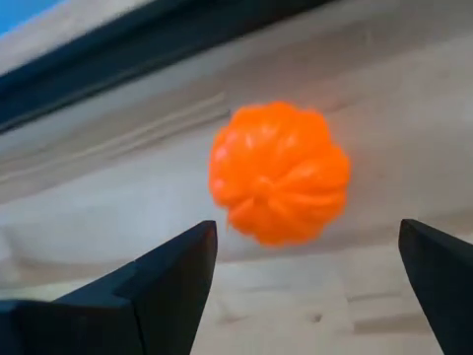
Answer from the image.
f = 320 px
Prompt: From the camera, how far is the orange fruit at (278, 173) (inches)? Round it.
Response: Around 4 in.

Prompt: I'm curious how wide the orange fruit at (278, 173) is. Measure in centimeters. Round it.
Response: Around 5 cm.

